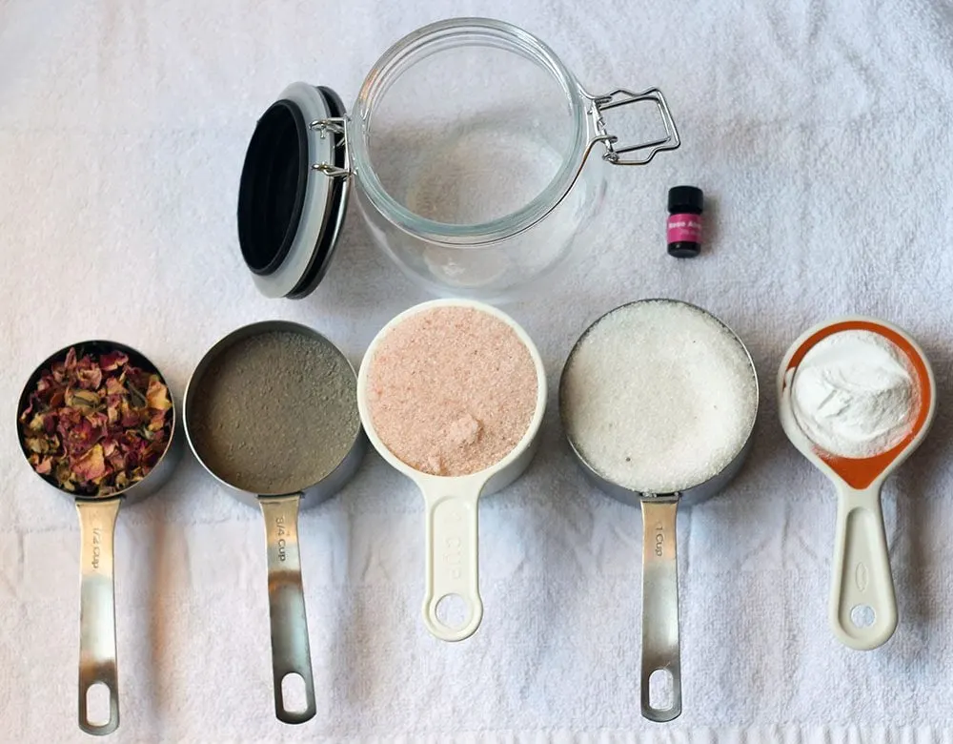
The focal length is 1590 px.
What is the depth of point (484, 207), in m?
0.707
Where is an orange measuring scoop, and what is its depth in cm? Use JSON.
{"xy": [861, 491], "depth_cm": 67.5}
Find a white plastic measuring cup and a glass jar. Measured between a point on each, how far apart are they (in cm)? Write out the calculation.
White plastic measuring cup: at (455, 491), depth: about 66.6 cm
Glass jar: at (453, 163), depth: about 71.7 cm
Offset in the image plane: about 14.4 cm
Depth offset = 71.7 - 66.6 = 5.1 cm
Straight-line distance = sqrt(offset in the image plane^2 + depth offset^2) = sqrt(14.4^2 + 5.1^2) = 15.3 cm
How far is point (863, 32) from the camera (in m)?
0.748
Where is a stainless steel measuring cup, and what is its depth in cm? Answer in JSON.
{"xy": [659, 537], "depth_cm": 67.6}
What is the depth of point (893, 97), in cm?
74.1
